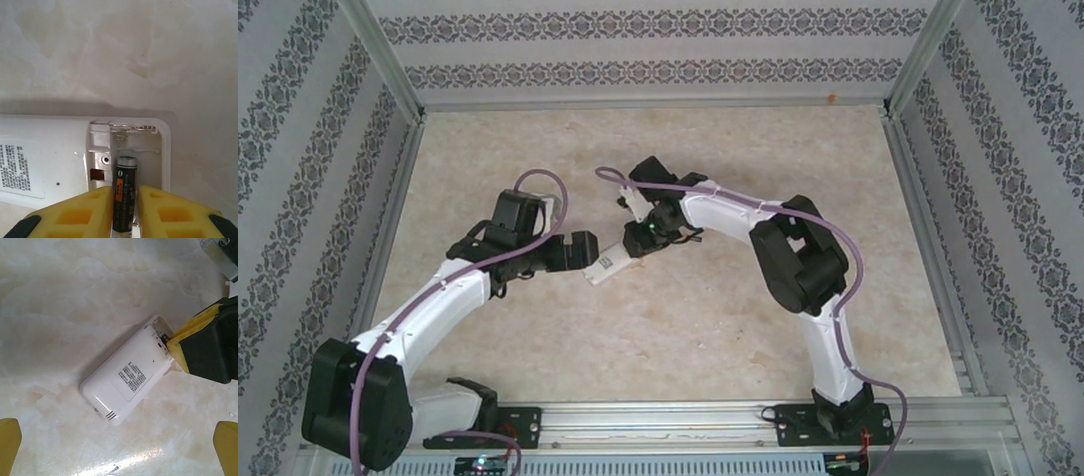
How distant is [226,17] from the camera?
75 mm

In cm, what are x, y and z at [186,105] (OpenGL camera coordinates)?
(3.0, 0.6, -8.5)

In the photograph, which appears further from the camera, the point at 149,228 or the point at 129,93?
the point at 129,93

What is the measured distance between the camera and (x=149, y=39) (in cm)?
8.7

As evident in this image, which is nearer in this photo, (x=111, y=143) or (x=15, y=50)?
(x=111, y=143)

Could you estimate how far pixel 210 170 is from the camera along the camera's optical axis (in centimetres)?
8.5

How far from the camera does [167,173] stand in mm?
93

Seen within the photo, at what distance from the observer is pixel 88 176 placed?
91 millimetres

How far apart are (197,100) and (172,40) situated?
2.8cm

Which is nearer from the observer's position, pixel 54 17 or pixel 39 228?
pixel 39 228

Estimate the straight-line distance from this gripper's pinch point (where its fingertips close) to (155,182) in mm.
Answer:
16

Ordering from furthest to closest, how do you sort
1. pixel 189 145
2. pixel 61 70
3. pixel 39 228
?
pixel 61 70
pixel 189 145
pixel 39 228

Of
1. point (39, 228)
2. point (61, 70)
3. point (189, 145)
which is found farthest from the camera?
point (61, 70)

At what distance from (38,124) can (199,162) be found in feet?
0.256

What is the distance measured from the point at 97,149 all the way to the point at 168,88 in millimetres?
42

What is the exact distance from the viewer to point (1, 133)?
0.348ft

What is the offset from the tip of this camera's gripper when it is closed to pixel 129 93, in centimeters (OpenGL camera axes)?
(0.2, 4.8, -0.2)

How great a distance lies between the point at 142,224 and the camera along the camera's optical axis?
80mm

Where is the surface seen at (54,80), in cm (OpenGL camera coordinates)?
(-3.6, 2.1, -11.0)

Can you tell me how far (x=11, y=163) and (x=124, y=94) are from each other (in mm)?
72

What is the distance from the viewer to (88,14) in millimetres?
97

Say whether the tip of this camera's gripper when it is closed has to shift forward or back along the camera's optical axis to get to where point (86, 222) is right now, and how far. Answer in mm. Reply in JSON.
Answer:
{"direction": "back", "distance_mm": 23}

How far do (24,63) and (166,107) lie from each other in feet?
0.286

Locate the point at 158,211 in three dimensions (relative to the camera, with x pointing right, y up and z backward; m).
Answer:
(0.014, -0.032, -0.067)

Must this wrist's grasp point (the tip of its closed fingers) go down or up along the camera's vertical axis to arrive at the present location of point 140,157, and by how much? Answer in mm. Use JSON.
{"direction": "up", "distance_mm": 17}

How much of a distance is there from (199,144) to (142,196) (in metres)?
0.034

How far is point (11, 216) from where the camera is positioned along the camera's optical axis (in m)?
0.141
